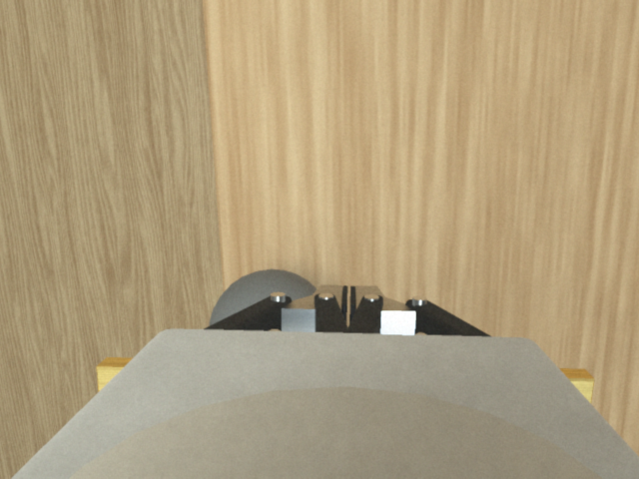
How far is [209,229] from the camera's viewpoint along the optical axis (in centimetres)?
92.8

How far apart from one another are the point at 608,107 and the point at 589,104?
11 millimetres

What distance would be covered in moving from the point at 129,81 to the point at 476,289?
2.594 ft

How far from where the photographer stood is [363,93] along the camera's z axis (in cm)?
26.8

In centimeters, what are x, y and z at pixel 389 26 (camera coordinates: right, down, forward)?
(3.9, -11.7, 25.9)

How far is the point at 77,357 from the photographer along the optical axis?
1.00 m

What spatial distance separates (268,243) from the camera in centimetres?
29.0

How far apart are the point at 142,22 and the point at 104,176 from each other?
28.1 centimetres

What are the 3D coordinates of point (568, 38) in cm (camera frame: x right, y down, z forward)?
(13.8, -11.2, 25.6)

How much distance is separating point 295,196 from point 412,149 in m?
0.07

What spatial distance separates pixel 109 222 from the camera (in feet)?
3.06

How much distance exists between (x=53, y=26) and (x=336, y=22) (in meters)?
0.80

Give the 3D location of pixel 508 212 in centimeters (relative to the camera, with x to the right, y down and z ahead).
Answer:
(11.3, -1.6, 27.9)

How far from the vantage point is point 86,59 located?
870 mm

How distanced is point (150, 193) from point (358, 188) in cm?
72.3

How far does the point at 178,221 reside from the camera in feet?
3.04

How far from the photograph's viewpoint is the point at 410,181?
0.28m

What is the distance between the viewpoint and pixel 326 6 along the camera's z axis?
0.849ft
